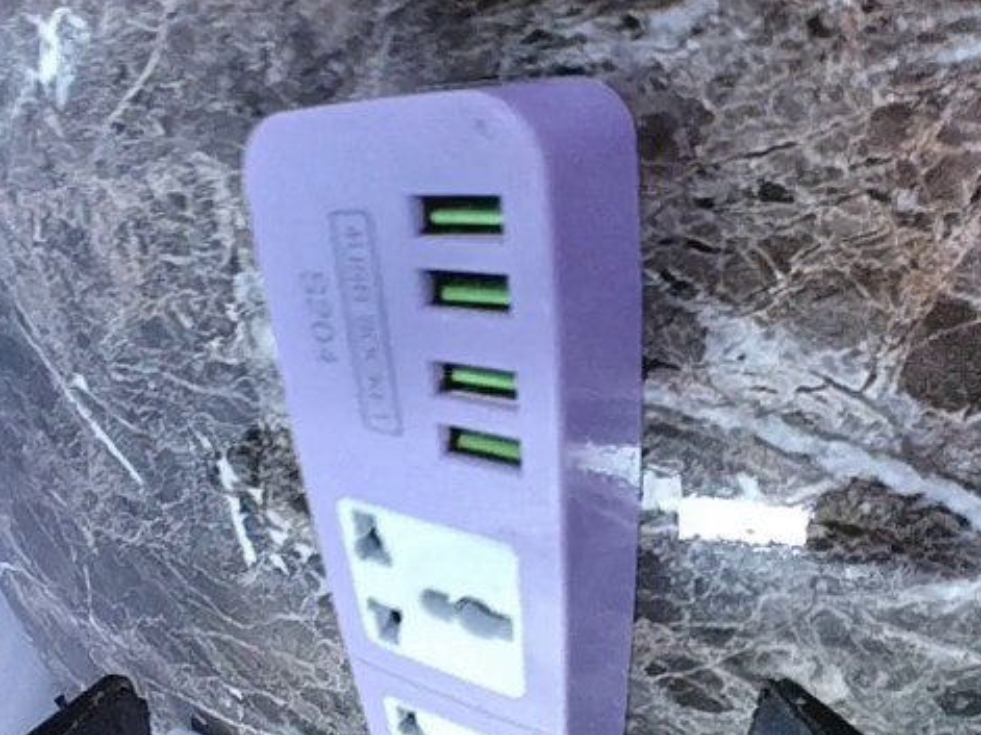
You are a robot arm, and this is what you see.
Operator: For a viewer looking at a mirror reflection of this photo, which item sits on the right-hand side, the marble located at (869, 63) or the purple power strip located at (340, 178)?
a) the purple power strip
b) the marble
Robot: a)
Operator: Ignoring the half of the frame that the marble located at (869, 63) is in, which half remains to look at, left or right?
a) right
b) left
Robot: b)
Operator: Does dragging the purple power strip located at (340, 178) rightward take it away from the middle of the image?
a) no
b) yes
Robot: a)
